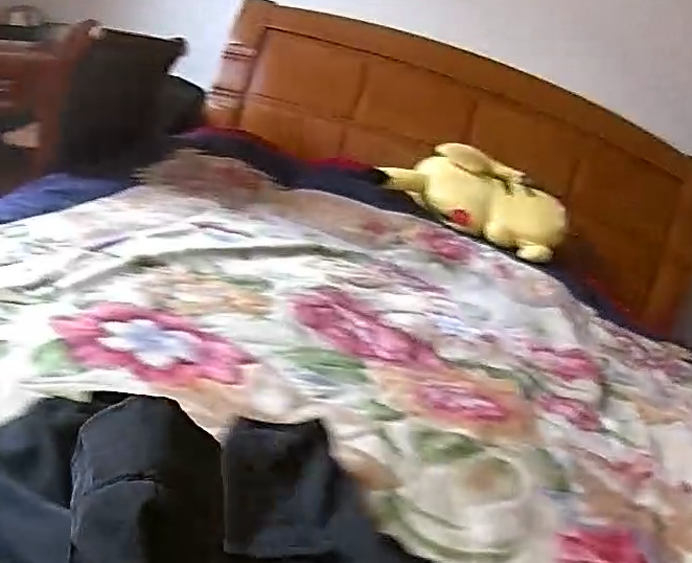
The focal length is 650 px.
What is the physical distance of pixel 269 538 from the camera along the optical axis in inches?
15.41

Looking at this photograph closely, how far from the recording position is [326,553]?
39.5 cm

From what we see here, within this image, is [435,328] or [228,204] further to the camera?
[228,204]

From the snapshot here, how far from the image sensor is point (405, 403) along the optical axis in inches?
27.07

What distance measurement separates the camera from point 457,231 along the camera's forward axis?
1478 mm

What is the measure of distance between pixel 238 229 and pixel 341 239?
0.230 meters

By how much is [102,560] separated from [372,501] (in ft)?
1.353

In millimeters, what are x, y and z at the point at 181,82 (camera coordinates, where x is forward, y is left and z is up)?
(1725, 426, 577)

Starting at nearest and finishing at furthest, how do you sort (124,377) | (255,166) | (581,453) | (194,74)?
1. (124,377)
2. (581,453)
3. (255,166)
4. (194,74)

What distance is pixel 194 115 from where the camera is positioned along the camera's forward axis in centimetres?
175.8

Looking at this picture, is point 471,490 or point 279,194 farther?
point 279,194

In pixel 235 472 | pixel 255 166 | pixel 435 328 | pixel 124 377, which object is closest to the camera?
pixel 235 472

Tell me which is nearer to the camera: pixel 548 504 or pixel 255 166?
pixel 548 504

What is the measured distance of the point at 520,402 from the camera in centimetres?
81.5

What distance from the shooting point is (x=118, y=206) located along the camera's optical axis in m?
1.078

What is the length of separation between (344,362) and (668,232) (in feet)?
4.108

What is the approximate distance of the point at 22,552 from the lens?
293 millimetres

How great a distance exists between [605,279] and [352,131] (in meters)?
0.757

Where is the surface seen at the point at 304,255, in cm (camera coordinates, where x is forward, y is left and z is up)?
(110.8, 6.9, 4.4)

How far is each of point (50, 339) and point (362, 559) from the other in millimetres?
370

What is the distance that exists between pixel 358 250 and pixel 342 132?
56.9cm

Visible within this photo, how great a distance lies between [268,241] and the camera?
1117 millimetres

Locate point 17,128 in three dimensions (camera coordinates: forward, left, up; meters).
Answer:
(1.557, 0.844, 0.459)
